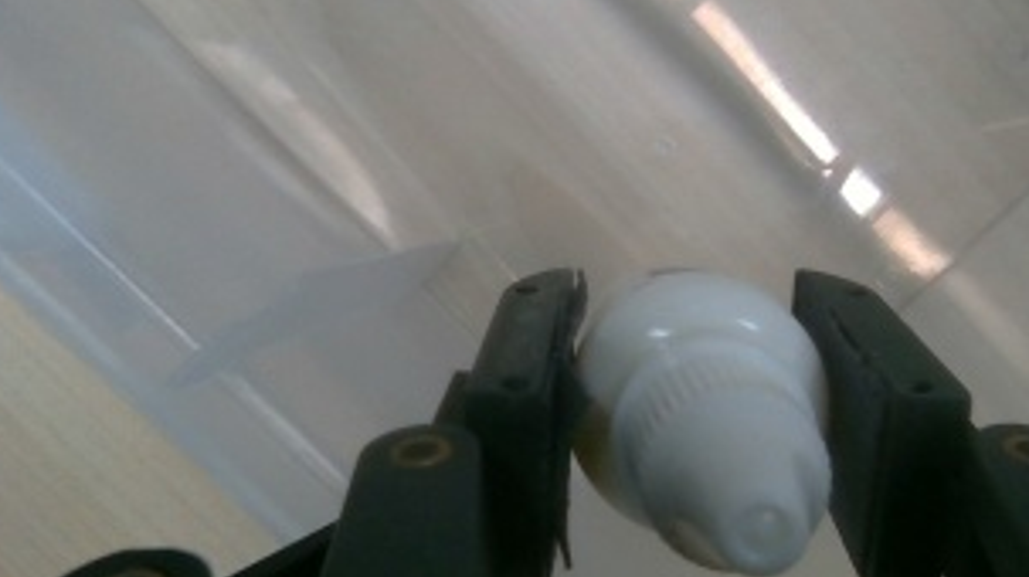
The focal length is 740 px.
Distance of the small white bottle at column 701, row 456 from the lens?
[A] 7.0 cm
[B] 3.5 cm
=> [A] 7.0 cm
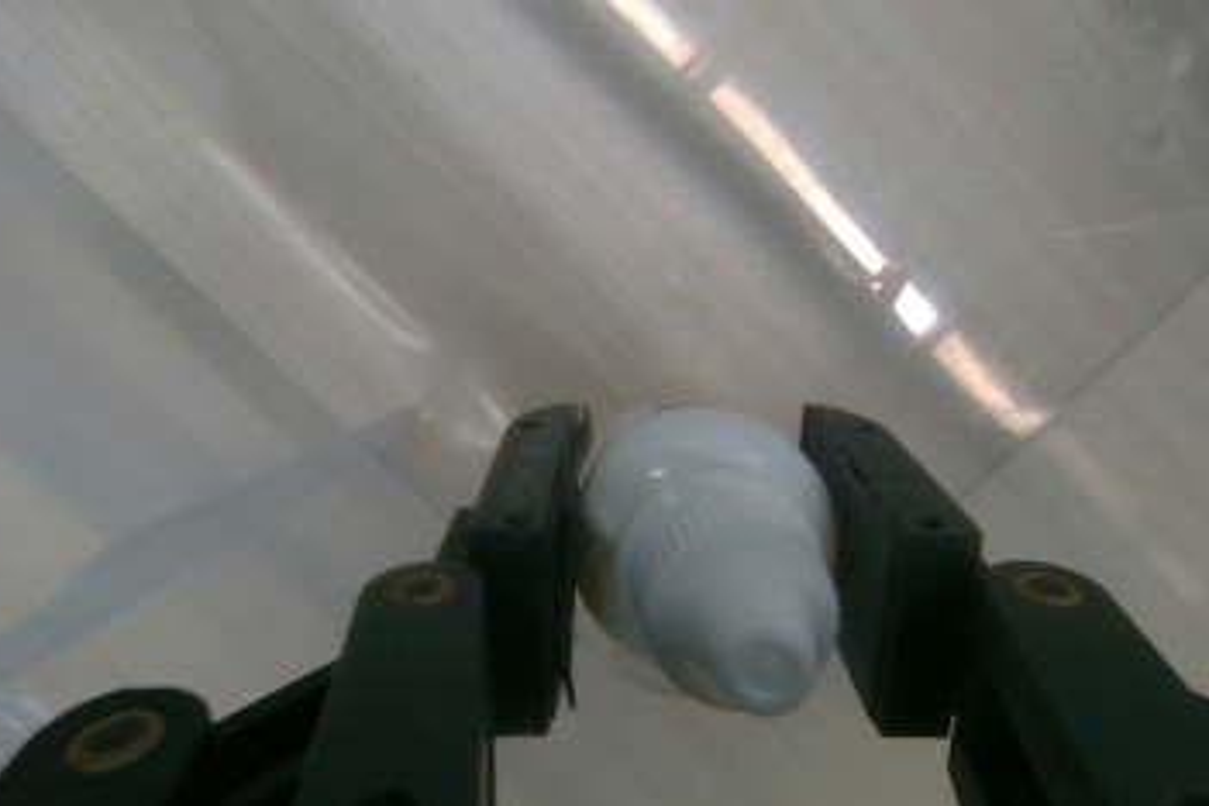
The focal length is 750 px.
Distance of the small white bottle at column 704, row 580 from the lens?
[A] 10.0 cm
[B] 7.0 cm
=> [B] 7.0 cm
